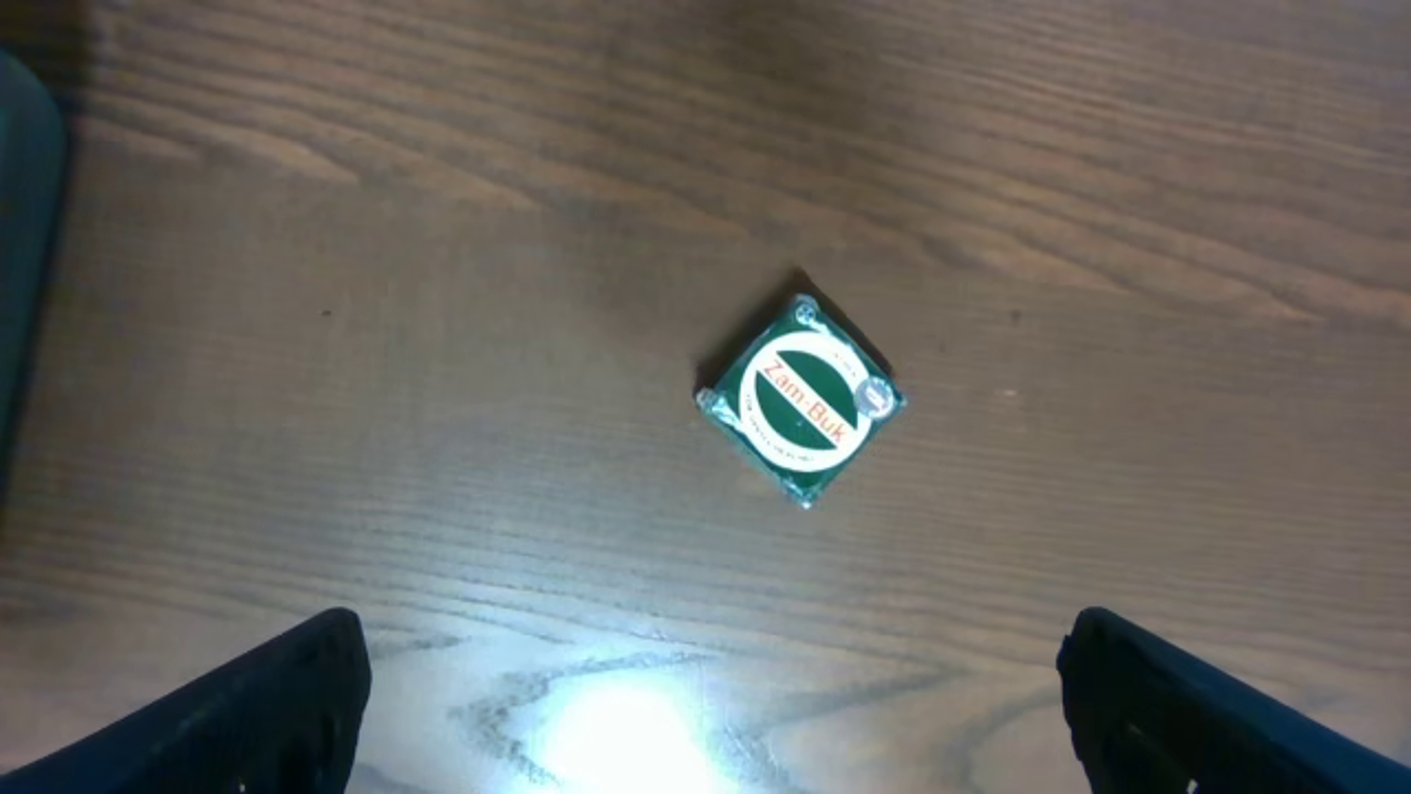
1. Can you tell whether the green Zam-Buk tin is broader than 0.1 m? Yes or no?
No.
